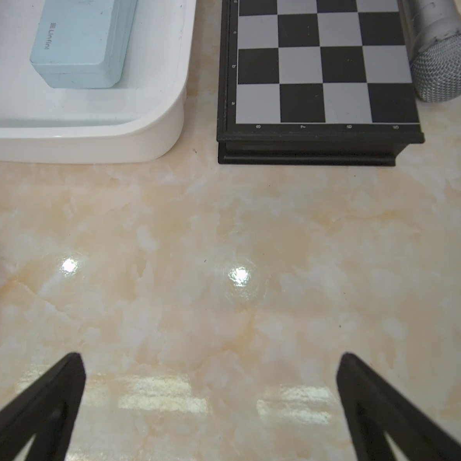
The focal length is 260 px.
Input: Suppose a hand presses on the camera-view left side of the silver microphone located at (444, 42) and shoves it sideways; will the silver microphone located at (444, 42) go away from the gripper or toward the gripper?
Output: away from the gripper
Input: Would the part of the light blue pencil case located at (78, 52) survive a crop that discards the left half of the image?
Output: no
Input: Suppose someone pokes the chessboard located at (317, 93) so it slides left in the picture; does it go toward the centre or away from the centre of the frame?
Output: toward the centre
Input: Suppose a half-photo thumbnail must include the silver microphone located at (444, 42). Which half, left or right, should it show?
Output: right
